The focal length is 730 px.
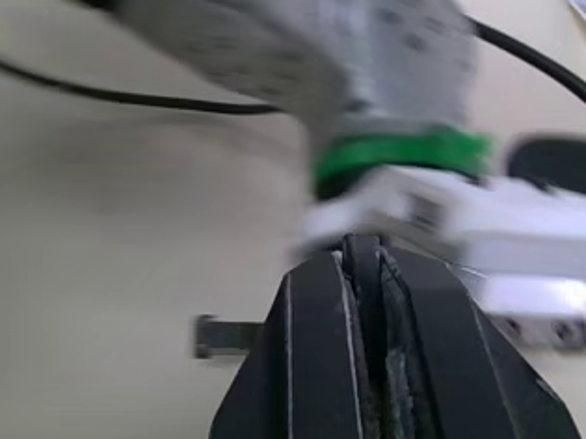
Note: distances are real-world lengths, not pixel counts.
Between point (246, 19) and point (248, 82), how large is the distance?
28 mm

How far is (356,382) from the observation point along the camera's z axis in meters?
0.067

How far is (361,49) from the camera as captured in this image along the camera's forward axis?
0.225 meters

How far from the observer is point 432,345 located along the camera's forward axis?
71 millimetres

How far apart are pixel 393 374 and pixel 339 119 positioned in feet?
0.517

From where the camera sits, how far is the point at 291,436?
63 mm

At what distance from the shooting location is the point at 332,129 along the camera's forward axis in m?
0.228

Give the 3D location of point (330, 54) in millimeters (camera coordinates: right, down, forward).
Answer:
(11, -50, 222)

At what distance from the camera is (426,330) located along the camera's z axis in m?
0.073

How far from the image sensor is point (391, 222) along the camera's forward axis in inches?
7.26

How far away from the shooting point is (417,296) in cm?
7.9

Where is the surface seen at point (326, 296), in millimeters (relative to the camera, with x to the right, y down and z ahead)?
(4, 9, 80)

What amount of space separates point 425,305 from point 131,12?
7.49 inches

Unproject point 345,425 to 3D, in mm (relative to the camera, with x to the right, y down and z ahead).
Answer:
(4, 18, 63)

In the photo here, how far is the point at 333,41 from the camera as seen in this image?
22.3 centimetres
